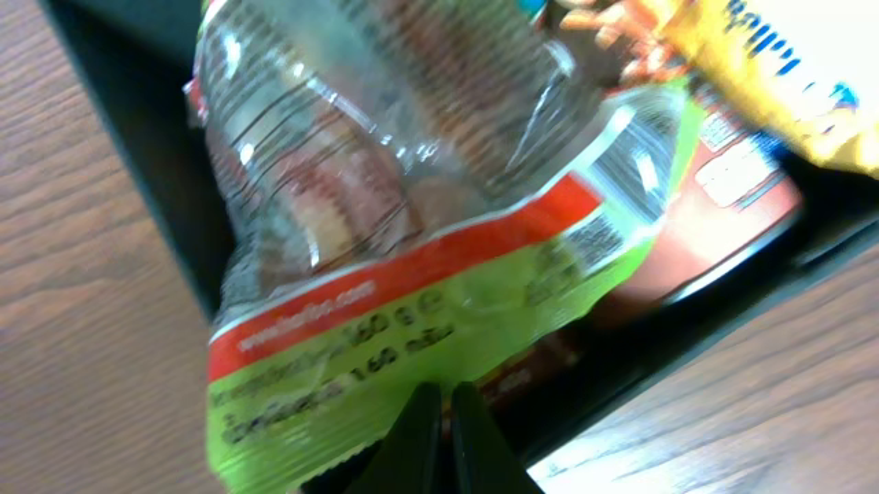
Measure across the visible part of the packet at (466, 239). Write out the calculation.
Real span ≈ 8.7 cm
Edge pixels: (239, 246), (654, 235)
Span in the image = √((654 − 239)² + (246 − 235)²) = 415 px
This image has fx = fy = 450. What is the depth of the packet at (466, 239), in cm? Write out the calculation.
Depth = focal length × real span ÷ span in the image = 450 × 8.7 ÷ 415 = 9.4 cm
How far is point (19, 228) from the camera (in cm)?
20.3
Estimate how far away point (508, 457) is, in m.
0.062
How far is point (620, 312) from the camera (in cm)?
11.0
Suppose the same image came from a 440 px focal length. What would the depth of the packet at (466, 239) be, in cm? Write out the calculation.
Depth = focal length × real span ÷ span in the image = 440 × 8.7 ÷ 415 = 9.2 cm
